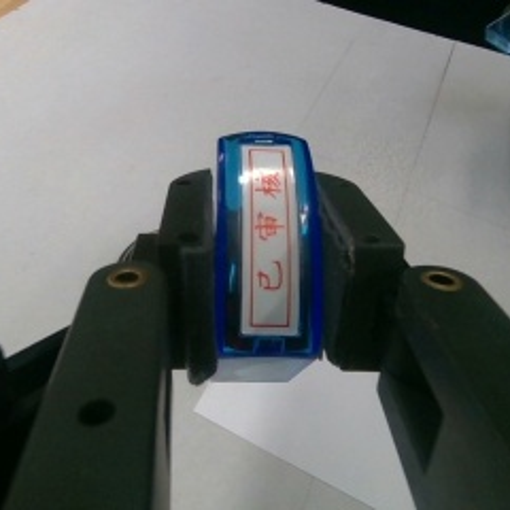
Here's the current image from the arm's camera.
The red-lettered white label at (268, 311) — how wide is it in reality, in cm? 1.2 centimetres.
